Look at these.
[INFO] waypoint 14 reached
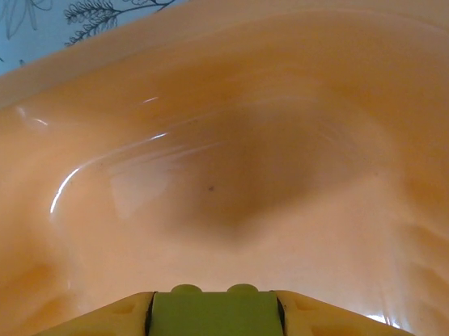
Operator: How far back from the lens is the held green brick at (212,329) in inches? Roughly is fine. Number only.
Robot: 3
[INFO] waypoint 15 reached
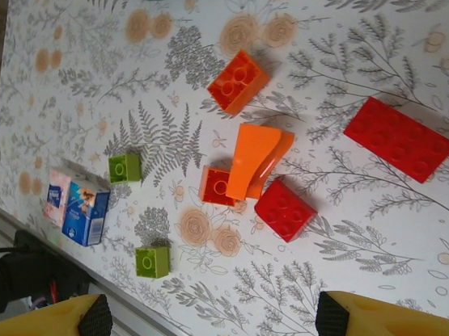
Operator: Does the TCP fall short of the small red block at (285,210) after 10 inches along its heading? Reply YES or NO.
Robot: NO
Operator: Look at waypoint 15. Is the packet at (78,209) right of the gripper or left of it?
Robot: left
